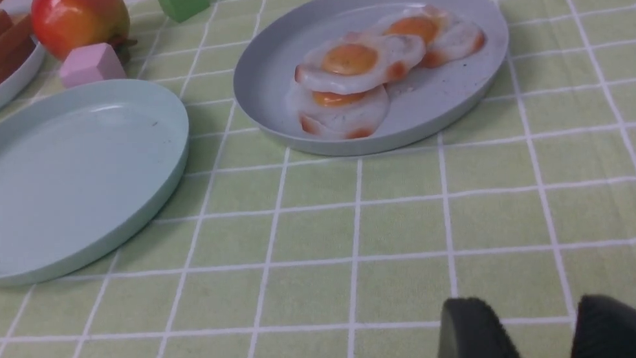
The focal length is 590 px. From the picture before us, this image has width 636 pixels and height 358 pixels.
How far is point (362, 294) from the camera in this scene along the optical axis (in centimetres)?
28.6

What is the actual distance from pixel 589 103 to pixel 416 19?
0.142 metres

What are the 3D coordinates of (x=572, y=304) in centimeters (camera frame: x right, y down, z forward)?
(11.0, 5.5, 25.8)

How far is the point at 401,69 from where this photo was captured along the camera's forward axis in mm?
381

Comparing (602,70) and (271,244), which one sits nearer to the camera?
(271,244)

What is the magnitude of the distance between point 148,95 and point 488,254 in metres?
0.280

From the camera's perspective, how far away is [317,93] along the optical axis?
0.397 meters

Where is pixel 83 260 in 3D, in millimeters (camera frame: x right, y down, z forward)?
(-135, 47, 333)

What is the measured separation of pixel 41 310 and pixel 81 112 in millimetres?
188

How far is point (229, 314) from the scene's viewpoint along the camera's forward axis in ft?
0.968

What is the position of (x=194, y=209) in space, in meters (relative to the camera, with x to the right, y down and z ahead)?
(-0.076, 0.019, 0.359)

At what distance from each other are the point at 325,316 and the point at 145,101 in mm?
246

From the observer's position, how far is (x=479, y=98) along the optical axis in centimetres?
36.7

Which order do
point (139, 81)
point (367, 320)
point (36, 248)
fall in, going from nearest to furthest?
point (367, 320), point (36, 248), point (139, 81)

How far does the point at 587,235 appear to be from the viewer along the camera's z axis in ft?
0.926

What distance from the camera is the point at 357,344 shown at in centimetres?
26.7

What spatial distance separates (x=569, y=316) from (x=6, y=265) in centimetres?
31.7

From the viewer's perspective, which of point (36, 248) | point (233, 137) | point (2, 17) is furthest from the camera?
point (2, 17)

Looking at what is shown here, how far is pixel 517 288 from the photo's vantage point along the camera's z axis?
0.886 ft

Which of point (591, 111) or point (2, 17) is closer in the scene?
point (591, 111)

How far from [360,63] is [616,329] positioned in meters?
0.311

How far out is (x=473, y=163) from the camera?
0.334 metres

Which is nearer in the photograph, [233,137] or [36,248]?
[36,248]
